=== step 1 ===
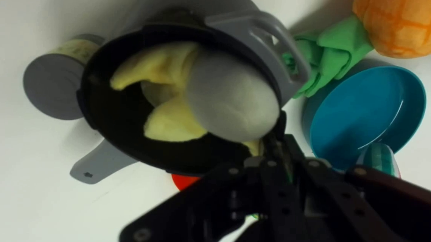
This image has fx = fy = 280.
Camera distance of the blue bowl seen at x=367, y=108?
0.278 m

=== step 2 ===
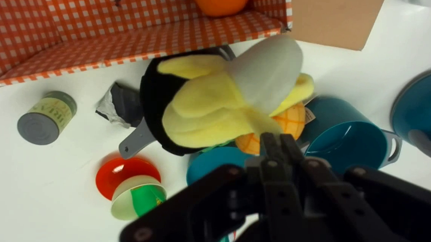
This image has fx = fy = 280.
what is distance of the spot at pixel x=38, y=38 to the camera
0.287 m

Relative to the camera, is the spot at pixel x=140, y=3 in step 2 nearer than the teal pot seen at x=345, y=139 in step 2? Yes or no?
yes

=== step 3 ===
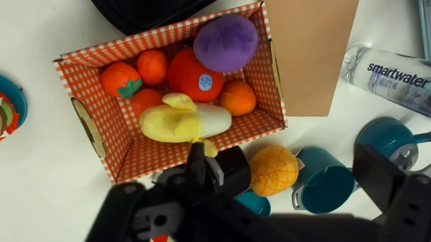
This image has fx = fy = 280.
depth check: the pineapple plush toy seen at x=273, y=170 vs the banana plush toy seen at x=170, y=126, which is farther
the pineapple plush toy

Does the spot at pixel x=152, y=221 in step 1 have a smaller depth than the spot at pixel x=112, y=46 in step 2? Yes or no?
yes

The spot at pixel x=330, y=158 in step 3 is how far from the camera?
0.531 m

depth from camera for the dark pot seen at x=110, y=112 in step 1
0.167 m

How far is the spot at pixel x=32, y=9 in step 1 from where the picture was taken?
0.204 m

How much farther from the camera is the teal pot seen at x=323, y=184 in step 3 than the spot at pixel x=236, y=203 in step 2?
0.476 m

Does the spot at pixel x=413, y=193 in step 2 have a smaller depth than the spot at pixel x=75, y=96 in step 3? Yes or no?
yes

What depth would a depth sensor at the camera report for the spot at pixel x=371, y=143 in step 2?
0.380 m

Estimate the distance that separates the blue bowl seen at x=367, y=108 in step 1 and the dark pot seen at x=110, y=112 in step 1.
0.244 m

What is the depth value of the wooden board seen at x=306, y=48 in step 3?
0.474 m

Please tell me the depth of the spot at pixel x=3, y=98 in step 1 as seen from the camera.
0.233 m

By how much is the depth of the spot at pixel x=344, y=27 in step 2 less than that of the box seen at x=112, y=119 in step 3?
0.071 m

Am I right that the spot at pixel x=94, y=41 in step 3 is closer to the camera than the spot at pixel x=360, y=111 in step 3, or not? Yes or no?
yes

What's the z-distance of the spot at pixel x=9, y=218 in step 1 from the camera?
0.292 m

